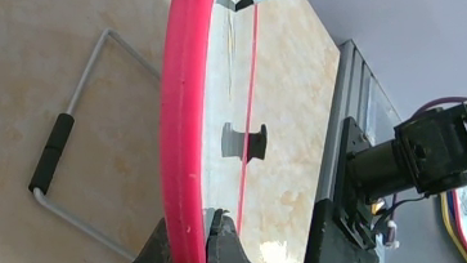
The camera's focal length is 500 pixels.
**Question:** how far left or right do the fingers have to go to be in line with the black grip located at (44, 175)
A rough figure will do.
**Answer:** Left by 3 in

**Question:** How much distance separates the camera from the black grip located at (44, 175)? A rough figure will do.
**Answer:** 11 in

